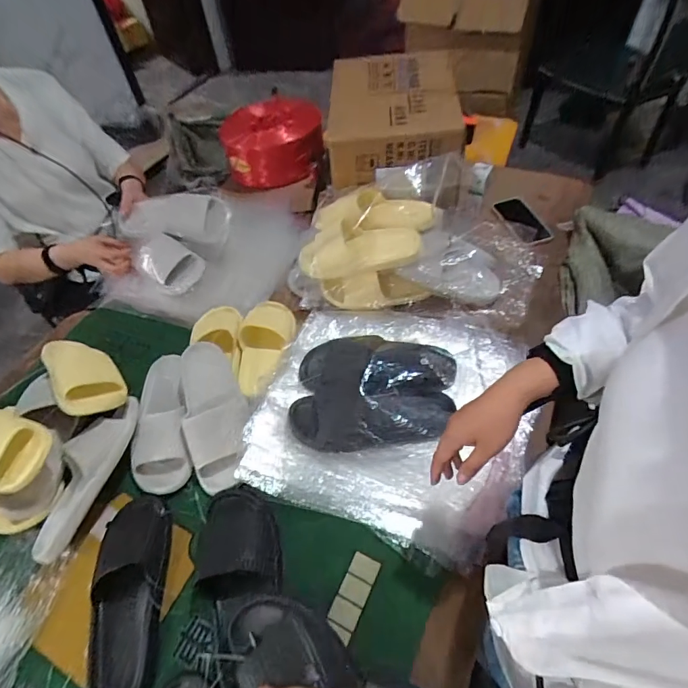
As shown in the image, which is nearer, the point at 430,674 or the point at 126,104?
the point at 430,674

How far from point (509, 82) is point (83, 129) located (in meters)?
1.512

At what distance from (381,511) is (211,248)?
2.065 feet

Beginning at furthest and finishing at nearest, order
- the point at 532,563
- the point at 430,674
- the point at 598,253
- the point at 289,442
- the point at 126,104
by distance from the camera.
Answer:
the point at 126,104
the point at 598,253
the point at 289,442
the point at 430,674
the point at 532,563

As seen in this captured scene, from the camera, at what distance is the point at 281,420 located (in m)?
0.694

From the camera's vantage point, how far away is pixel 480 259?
33.11 inches

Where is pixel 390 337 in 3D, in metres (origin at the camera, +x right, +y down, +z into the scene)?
(0.086, -0.012, 0.783)

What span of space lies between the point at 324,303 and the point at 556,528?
59.3 cm

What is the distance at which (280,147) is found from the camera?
3.403ft

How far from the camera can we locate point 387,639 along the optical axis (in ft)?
1.834

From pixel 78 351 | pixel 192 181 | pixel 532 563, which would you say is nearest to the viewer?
pixel 532 563

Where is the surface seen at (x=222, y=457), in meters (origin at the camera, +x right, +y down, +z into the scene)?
(-0.193, 0.181, 0.676)

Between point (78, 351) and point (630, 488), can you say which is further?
point (78, 351)

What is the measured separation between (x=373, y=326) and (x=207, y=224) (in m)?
0.434

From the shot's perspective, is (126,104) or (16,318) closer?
(16,318)

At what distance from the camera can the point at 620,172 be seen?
1.855m

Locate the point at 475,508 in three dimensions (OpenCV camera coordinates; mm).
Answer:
(184, 230, 595)

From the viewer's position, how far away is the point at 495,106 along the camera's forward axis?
1.714m

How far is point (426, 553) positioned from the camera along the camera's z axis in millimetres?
594

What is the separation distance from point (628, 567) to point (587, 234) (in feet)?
2.788

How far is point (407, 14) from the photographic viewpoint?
199.3 cm

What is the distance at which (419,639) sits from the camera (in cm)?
55.8

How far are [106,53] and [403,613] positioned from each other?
2443 millimetres
